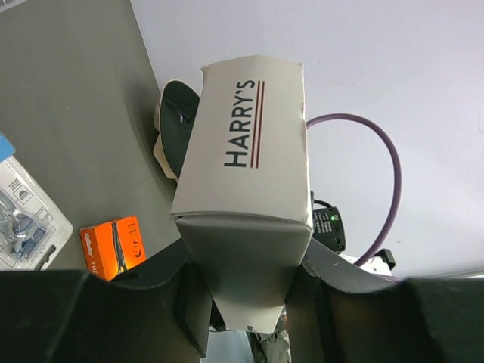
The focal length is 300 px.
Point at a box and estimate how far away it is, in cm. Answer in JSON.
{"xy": [240, 211], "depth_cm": 7.0}
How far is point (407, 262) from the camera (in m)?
0.845
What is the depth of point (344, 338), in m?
0.056
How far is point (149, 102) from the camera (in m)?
0.663
